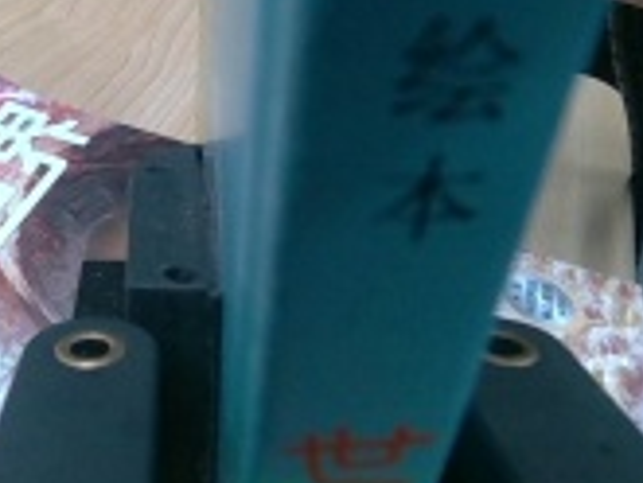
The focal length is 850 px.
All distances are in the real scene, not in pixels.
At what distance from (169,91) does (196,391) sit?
361mm

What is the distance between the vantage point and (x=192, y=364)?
0.080m

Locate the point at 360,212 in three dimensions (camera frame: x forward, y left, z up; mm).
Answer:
(44, -2, 2)

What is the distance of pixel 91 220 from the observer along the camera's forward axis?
0.918ft

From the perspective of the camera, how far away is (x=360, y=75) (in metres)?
0.039

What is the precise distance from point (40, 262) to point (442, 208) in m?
0.237

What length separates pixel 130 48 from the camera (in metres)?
0.447

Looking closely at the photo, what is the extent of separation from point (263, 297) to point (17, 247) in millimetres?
234

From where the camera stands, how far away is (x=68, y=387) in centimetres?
6.8

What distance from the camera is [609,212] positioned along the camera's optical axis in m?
0.436

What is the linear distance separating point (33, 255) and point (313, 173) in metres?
0.238

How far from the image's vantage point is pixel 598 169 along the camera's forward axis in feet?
1.512

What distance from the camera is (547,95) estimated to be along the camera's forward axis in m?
0.040

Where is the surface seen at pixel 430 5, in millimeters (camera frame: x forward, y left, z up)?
(37, -5, 10)

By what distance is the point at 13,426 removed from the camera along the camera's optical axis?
0.205 ft

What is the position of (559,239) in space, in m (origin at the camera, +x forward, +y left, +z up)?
(0.408, -0.104, 0.002)

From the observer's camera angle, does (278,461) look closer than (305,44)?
No
